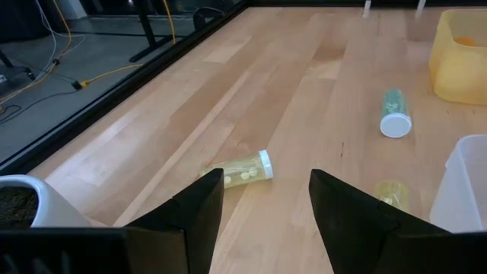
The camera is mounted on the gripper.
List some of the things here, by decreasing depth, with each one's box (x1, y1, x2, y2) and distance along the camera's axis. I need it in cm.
orange object: [454, 37, 475, 46]; 33.9 cm
yellow plastic container: [429, 10, 487, 105]; 26.4 cm
green pill bottle: [380, 89, 412, 138]; 25.0 cm
yellow plastic container: [375, 180, 409, 212]; 21.0 cm
white plant pot: [0, 175, 91, 228]; 15.0 cm
white plastic container: [430, 135, 487, 233]; 14.0 cm

